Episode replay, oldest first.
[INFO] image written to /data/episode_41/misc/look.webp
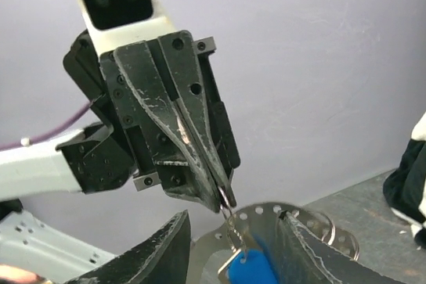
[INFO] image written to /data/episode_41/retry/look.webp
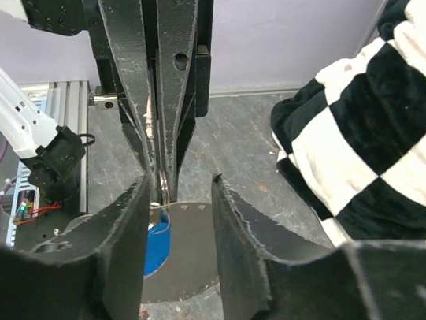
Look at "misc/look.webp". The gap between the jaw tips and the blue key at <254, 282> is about 4 centimetres.
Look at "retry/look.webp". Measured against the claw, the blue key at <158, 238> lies left.
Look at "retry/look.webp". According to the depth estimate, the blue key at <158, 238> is 17 centimetres from the camera.
